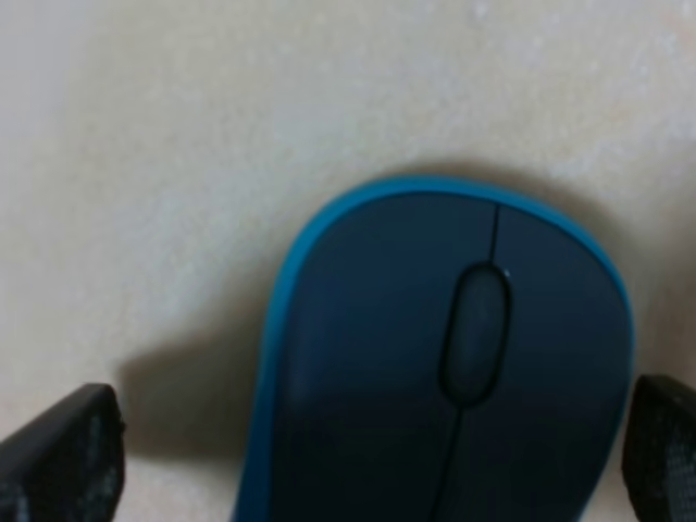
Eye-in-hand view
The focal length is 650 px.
[request] Calculate the distance from the surface at (385, 74) to the mouse at (445, 358).
(A) 3 in (B) 2 in
[reply] B
[request] the depth at the surface at (334, 312)?
(A) 4 in (B) 2 in
[reply] A
[request] At what distance from the camera does the surface at (483, 311) appear?
(A) 2 in (B) 4 in
[reply] B
[request] Along the viewing direction, how far away is the mouse at (445, 358)?
(A) 4 in (B) 2 in
[reply] A
[request] From where this photo was taken, how far away is the surface at (385, 74)?
(A) 4 in (B) 7 in
[reply] A
